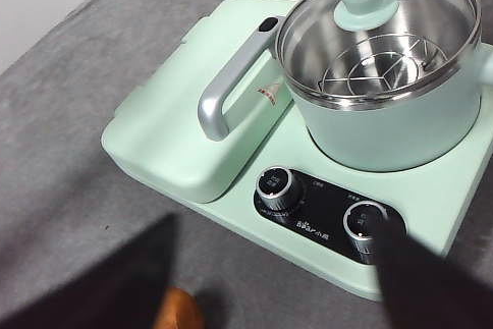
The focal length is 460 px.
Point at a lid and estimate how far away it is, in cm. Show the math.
Location: (382, 33)
Edges: (282, 66), (478, 3)
Apparent size = sqrt((478 - 282)^2 + (66 - 3)^2) = 206 px
Real size ≈ 15.1 cm
Depth = focal length * real size / apparent size = 460 * 15.1 / 206 = 33.7 cm
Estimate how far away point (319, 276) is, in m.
0.356
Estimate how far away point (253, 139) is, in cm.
42.2
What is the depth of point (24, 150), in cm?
67.4
